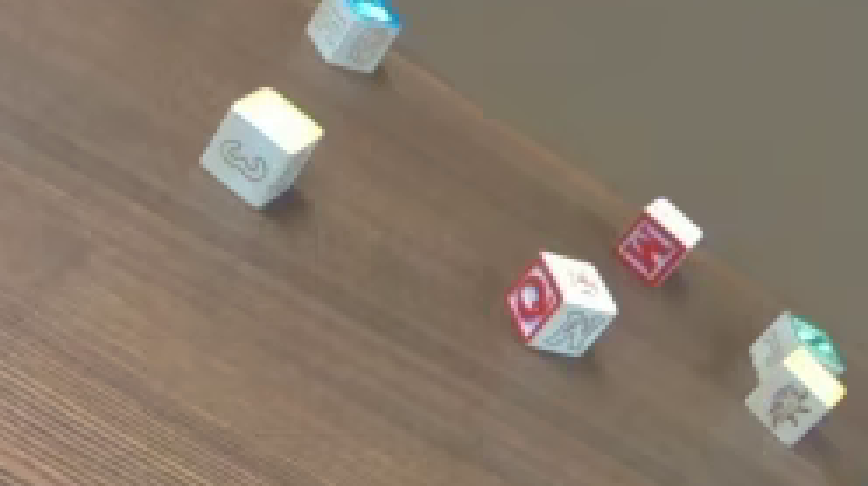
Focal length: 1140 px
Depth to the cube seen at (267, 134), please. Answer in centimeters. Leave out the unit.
42.2
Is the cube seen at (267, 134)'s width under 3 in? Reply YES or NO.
YES.
